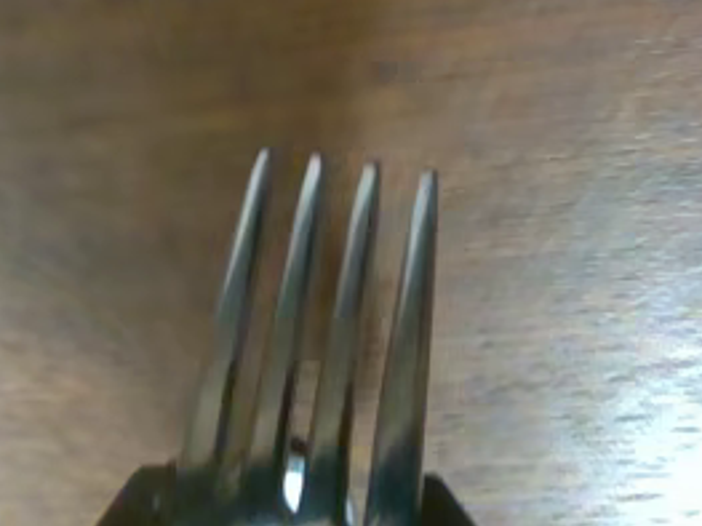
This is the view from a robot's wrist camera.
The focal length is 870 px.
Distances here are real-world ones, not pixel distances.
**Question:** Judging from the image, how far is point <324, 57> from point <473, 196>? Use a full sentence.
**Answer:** The segment joining point <324, 57> and point <473, 196> has a length of 2.3 centimeters.

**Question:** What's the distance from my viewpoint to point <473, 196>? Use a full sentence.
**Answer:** Point <473, 196> sits 9.7 centimeters from the camera.

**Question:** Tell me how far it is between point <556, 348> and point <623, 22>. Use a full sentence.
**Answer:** In the real scene, point <556, 348> and point <623, 22> are separated by 3.8 centimeters, point to point.

